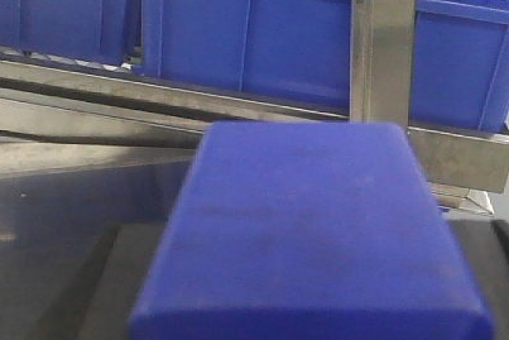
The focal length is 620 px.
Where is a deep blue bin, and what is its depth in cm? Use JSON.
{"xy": [310, 291], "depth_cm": 7.3}
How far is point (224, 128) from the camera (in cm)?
11.4
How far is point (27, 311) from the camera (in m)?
0.453
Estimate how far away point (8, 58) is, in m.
0.739
